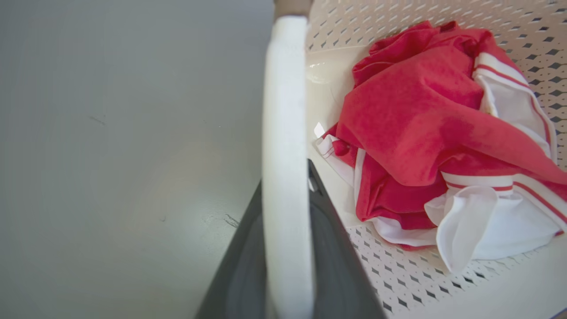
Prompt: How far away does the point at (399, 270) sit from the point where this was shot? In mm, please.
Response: Around 156 mm.

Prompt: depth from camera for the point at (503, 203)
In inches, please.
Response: Around 5.6 in.

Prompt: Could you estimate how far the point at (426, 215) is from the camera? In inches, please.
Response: Around 7.1 in.

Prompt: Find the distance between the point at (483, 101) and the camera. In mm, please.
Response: Around 148 mm.

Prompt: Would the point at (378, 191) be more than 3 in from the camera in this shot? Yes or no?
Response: Yes.

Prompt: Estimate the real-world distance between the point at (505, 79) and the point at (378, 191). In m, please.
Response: Around 0.127 m.

